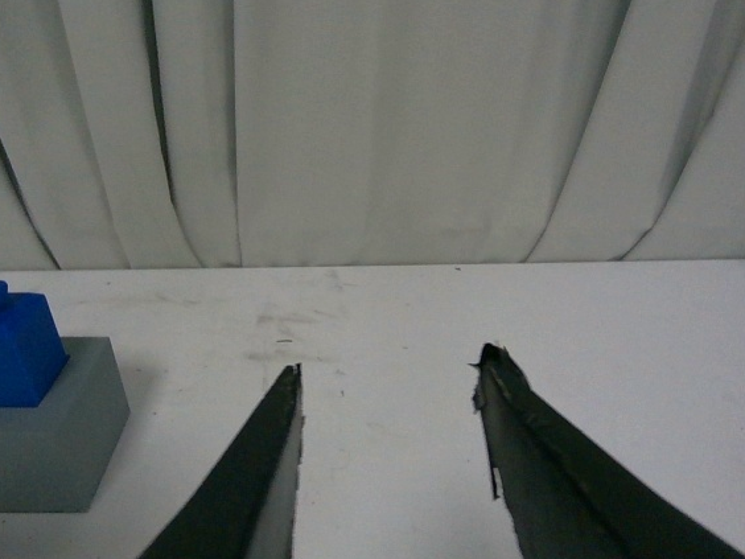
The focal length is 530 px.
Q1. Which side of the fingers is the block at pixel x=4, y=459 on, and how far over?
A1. 8.1 inches left

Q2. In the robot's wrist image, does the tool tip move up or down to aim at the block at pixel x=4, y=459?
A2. Down

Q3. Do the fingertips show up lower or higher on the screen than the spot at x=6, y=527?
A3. Higher

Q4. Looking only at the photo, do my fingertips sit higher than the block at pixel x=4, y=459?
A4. Yes

